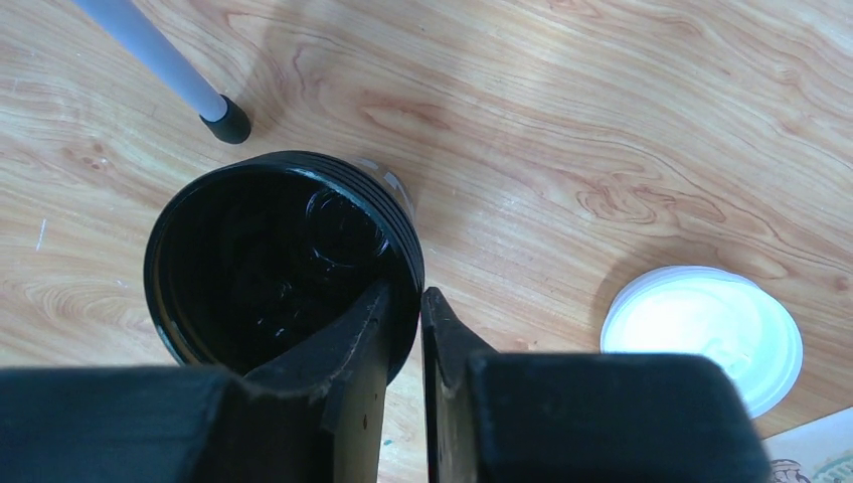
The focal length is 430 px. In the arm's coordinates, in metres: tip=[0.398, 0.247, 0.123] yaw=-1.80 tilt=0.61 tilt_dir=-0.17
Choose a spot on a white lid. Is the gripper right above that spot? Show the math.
White lid: pixel (691, 309)
Where the gripper would land: (404, 291)
Gap right in the picture ≈ 0.148 m
Gap up in the picture ≈ -0.045 m
Picture right, in the arm's axes = (cos(yaw), sin(yaw)) = (cos(-1.80), sin(-1.80)) = (-0.227, -0.974)
Picture up, in the arm's axes = (-sin(yaw), cos(yaw)) = (0.974, -0.227)
Move = gap right × picture right + gap up × picture up = 0.148 × (-0.227, -0.974) + (-0.045) × (0.974, -0.227) = (-0.077, -0.134) m
Goal = tip + move = (0.398, 0.247) + (-0.077, -0.134) = (0.321, 0.113) m
Distance to move = √((-0.077)² + (-0.134)²) = 0.155 m
Lined up (within 0.02 m)? 0.155 ≥ 0.02, so no
